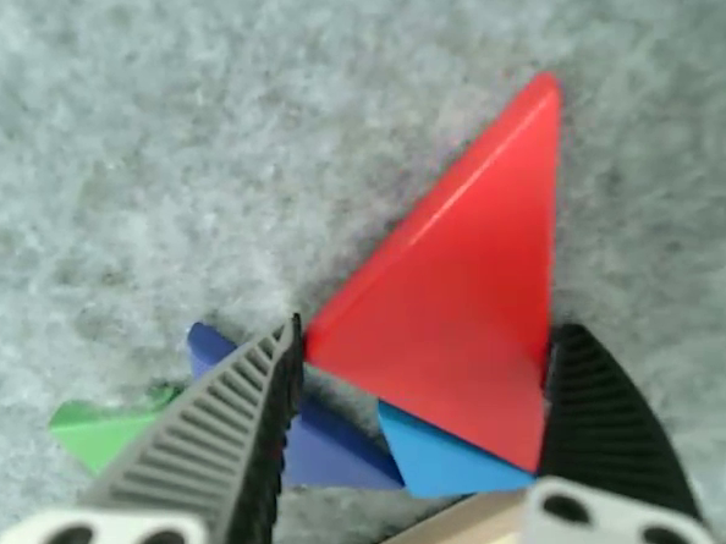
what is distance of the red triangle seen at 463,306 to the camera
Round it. 4in
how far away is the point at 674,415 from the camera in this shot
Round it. 5in
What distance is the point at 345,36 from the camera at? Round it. 3in
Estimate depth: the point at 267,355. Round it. 4in
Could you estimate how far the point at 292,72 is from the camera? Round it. 3in
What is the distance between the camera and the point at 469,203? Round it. 4in
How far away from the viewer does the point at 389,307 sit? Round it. 4in
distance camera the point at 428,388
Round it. 5in
